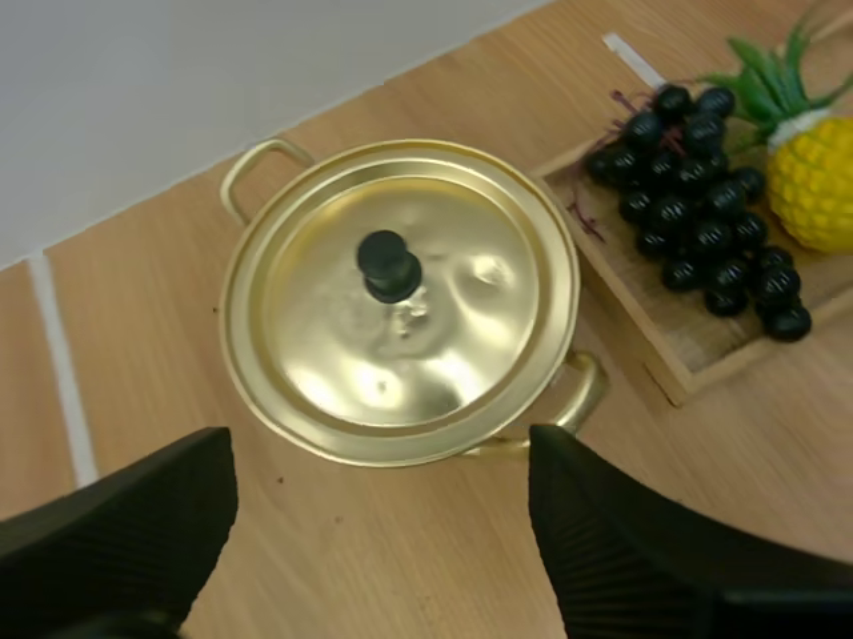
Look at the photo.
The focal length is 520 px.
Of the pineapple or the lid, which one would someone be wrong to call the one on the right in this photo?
The lid.
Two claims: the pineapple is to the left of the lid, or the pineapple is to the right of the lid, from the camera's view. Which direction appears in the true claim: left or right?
Right.
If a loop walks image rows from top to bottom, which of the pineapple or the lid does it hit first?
The pineapple.
